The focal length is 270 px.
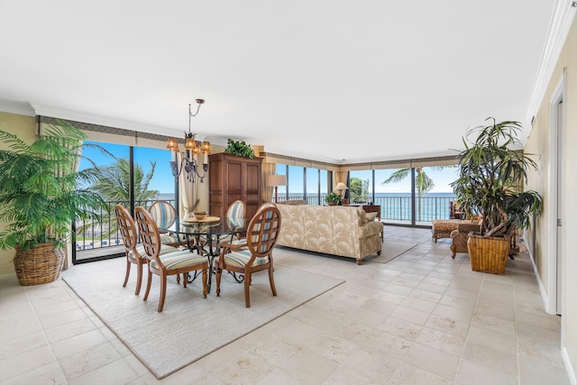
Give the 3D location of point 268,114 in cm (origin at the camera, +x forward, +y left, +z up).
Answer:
(434, 33, 124)

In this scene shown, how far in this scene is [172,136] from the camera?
5.24 m

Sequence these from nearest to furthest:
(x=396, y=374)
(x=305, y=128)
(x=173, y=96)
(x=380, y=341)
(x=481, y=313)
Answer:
(x=396, y=374) → (x=380, y=341) → (x=481, y=313) → (x=173, y=96) → (x=305, y=128)

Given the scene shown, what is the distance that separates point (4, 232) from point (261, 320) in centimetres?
343

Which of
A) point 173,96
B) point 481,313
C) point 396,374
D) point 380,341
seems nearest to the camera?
point 396,374

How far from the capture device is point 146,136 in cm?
487

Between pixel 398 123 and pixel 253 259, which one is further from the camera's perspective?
pixel 398 123

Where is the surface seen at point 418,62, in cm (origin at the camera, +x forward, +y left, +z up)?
(259, -124, 124)

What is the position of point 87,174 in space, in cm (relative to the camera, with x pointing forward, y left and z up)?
(373, 276, 25)

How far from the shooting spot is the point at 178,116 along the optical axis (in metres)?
4.36

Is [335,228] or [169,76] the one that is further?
[335,228]

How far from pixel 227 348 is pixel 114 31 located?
8.29 feet

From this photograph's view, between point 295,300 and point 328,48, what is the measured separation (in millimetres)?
2415

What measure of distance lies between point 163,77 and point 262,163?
14.4 feet

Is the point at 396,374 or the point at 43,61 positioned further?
the point at 43,61

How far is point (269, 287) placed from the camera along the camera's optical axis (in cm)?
318

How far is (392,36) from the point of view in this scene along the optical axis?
214 centimetres

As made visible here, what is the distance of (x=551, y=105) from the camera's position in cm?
248

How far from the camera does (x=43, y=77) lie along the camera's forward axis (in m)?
2.85

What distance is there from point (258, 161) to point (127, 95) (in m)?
3.24

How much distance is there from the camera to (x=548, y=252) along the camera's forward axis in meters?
2.53

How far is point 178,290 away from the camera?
3.11m

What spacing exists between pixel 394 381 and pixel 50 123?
5.10 m
